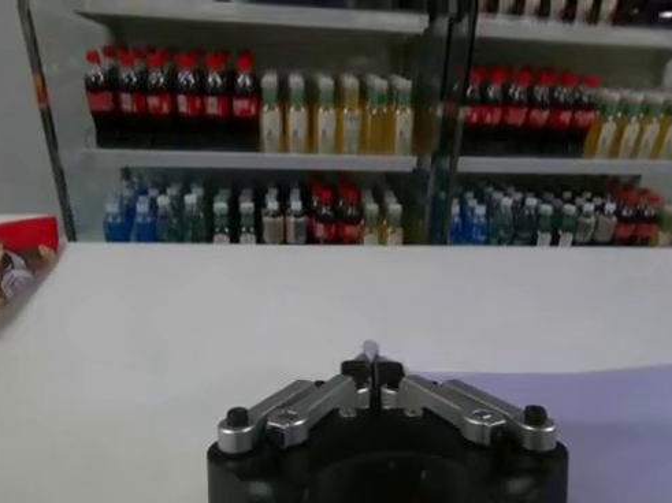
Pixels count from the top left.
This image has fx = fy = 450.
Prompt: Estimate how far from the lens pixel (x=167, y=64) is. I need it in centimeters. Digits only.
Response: 116.6

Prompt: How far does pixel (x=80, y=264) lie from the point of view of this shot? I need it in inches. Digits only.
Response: 16.8

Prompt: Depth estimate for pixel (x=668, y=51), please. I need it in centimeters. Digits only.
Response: 155.5

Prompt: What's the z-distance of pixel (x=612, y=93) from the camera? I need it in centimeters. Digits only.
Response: 131.6

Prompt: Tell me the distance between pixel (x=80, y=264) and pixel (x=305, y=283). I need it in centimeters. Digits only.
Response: 21.4

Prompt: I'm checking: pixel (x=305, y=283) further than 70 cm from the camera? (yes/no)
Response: No

